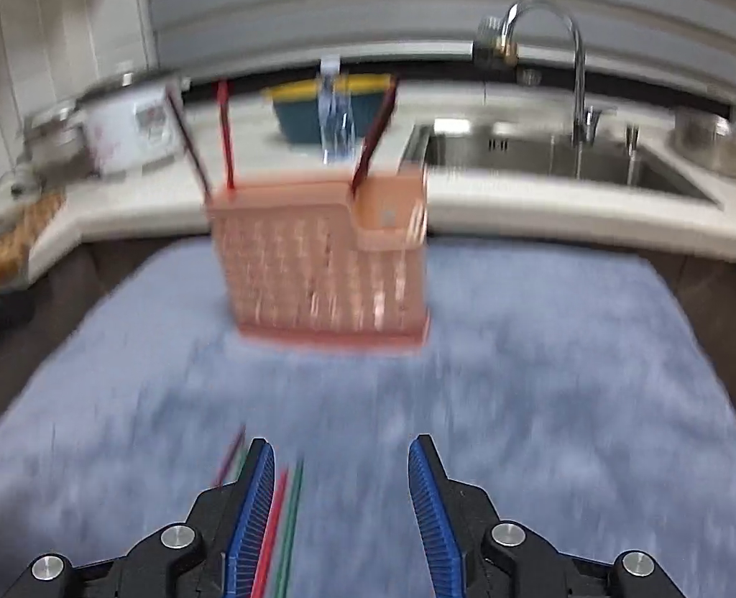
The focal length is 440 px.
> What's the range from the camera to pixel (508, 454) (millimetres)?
275 mm.
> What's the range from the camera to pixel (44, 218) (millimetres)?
662 mm.
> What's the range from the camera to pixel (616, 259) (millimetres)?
508 mm.
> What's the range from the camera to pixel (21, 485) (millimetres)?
259 mm.
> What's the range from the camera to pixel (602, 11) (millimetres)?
827 mm.
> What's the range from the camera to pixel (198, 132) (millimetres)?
1136 mm.
